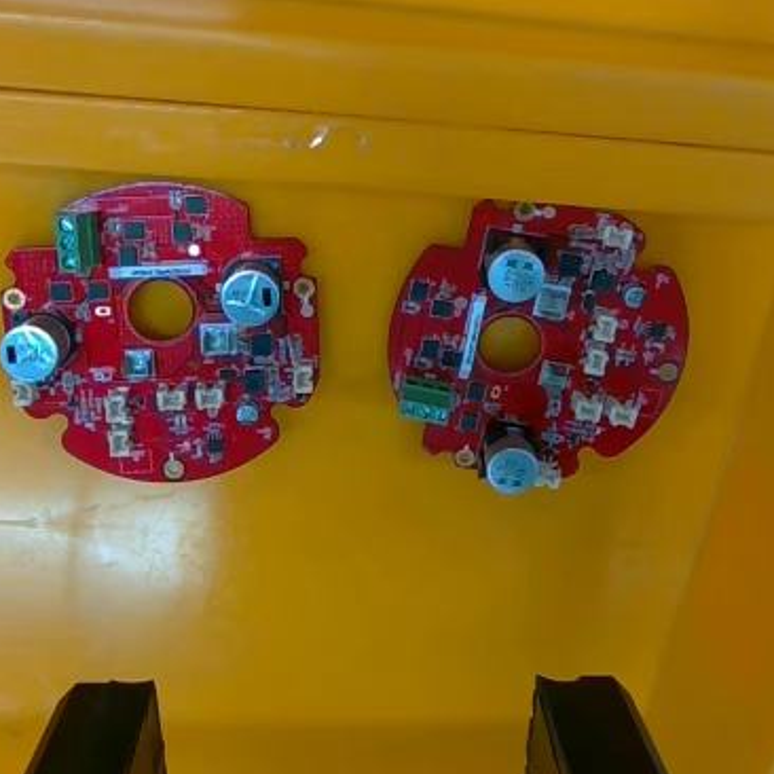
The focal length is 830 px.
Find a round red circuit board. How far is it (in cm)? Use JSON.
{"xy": [610, 345], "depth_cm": 25.2}
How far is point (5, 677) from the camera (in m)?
0.305
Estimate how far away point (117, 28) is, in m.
0.161
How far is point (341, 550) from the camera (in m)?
0.292
